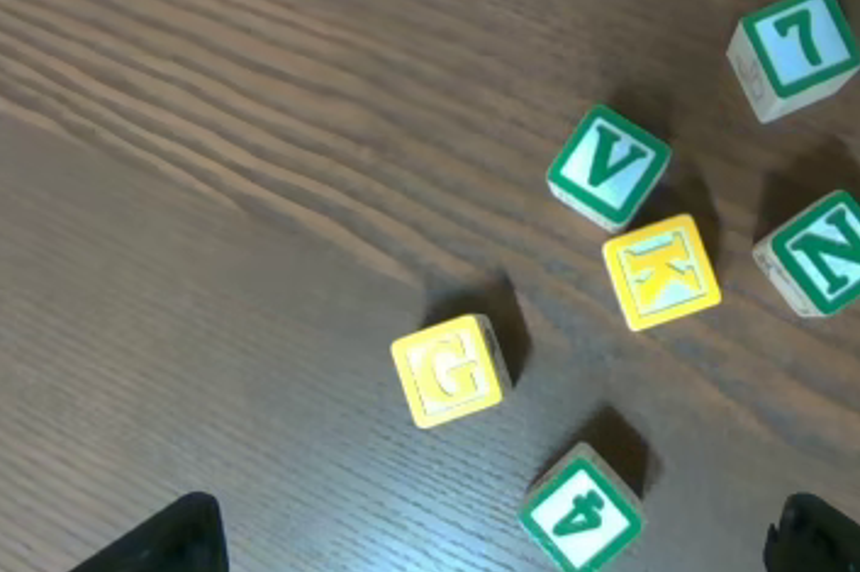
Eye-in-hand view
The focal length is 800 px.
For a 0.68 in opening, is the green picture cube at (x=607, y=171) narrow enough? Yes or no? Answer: No
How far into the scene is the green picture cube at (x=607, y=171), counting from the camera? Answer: 25.4 cm
